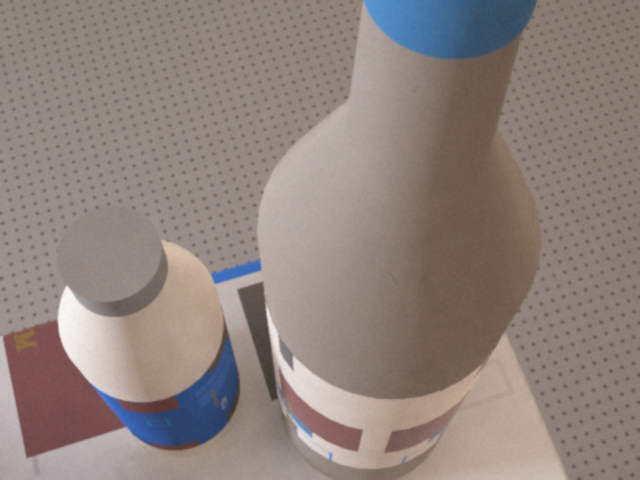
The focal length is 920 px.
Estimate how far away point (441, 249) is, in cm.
20.6
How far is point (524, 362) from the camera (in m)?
1.38
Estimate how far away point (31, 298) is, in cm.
141.9
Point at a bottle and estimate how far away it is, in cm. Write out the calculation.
Position in the image: (148, 332)
Opposite edges: (88, 380), (212, 278)
Apparent span = sqrt((212 - 88)^2 + (380 - 278)^2) = 161 px
True span ≈ 5.3 cm
Depth = focal length * true span / apparent span = 920 * 5.3 / 161 = 30.3 cm
